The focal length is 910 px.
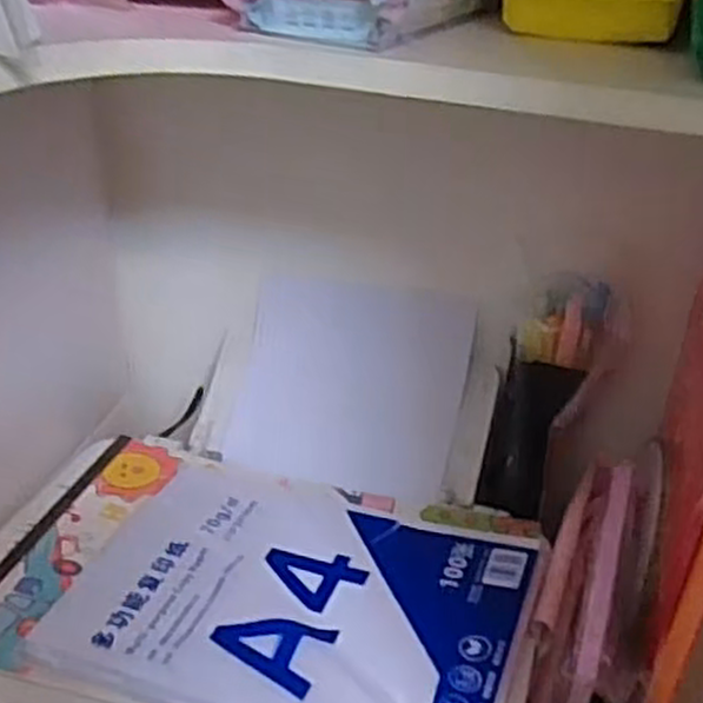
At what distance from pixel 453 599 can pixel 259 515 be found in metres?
0.169

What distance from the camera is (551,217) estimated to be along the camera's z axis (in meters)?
0.779

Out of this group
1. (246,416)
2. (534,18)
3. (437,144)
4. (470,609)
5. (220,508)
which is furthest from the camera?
(246,416)

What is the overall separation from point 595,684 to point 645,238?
0.375 m

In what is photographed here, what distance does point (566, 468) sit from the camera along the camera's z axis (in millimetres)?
795

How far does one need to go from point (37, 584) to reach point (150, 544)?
0.275 feet

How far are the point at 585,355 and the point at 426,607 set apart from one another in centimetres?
24.7

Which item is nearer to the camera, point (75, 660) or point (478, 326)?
point (75, 660)

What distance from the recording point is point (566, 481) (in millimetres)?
795

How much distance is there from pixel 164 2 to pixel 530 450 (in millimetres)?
437

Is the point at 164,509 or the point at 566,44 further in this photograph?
the point at 164,509

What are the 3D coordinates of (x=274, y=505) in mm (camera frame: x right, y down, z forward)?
(-60, 122, 716)

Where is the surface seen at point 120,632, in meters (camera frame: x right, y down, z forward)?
(-0.149, 0.183, 0.593)

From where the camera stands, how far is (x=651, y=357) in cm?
76.2

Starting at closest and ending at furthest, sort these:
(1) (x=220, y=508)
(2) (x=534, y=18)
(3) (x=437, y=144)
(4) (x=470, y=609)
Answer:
(2) (x=534, y=18)
(4) (x=470, y=609)
(1) (x=220, y=508)
(3) (x=437, y=144)

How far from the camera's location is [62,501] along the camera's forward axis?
0.748 meters

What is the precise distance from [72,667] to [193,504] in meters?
0.167

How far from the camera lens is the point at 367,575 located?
65.1 cm

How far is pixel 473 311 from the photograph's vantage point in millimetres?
831

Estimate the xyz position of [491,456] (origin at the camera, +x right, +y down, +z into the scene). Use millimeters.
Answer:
(130, 97, 833)

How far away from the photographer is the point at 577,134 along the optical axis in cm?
74.7

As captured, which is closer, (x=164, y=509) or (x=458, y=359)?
(x=164, y=509)

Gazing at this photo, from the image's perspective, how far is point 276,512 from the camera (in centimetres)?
70.9
